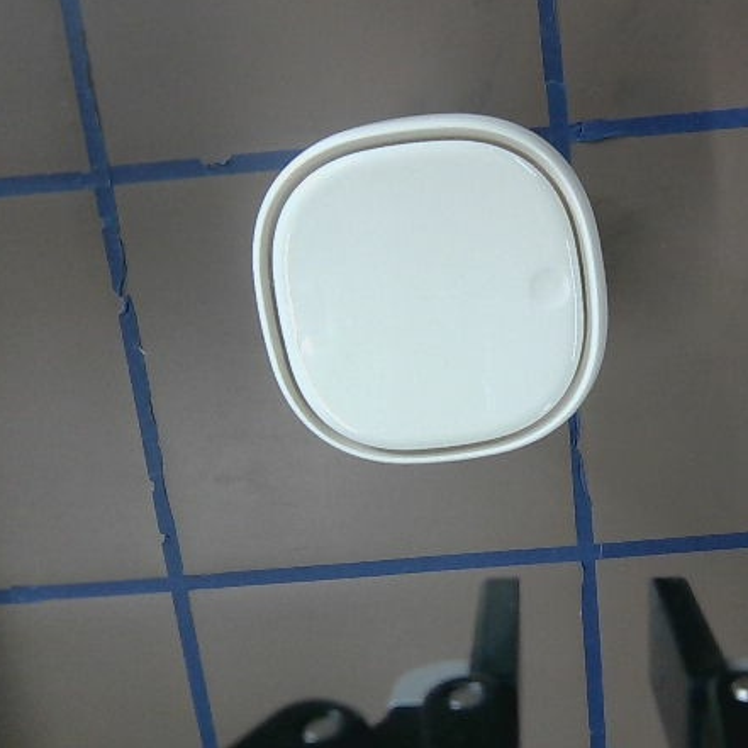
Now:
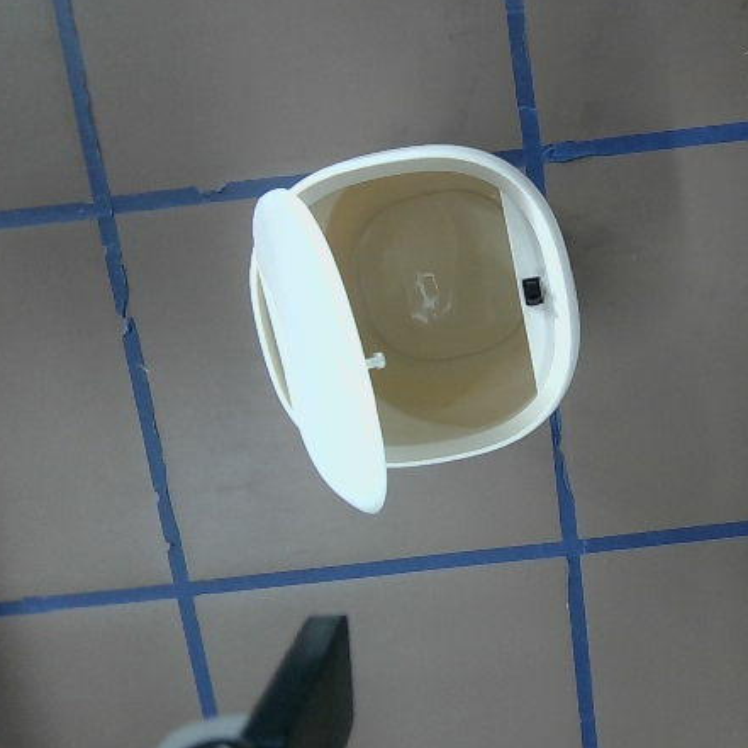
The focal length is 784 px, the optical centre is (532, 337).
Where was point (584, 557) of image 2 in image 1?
[599, 563]
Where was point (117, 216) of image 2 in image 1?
[116, 187]
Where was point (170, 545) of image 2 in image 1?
[165, 537]
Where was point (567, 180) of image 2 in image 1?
[594, 162]
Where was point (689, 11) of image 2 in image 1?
out of view
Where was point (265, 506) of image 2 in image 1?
[265, 498]
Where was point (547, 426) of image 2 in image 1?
[566, 424]
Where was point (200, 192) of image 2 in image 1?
[204, 164]
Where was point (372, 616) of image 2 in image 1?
[375, 617]
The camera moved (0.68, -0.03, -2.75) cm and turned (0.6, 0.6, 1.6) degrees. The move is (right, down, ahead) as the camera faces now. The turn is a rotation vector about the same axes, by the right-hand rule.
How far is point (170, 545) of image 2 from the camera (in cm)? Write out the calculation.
Match in image 1: (165, 537)
Lens distortion: small
Without the rotation = (165, 537) rotated by (-0.6, -0.6, -1.6) degrees = (160, 557)
Disparity in y = 557 − 545 = 12 px
Pixels from centre = 557 − 337 = 220 px
Depth = (focal length × move down − pixels from centre × move ahead) / disparity = (784 × (-0.03) − 220 × (-2.75)) / 12 = (-23.52 − (-605)) / 12 = 581.48 / 12 = 48.5 cm
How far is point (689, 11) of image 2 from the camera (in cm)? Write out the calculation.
Match in image 1: out of view, so can't triangulate
Depth ≈ 42.5 cm
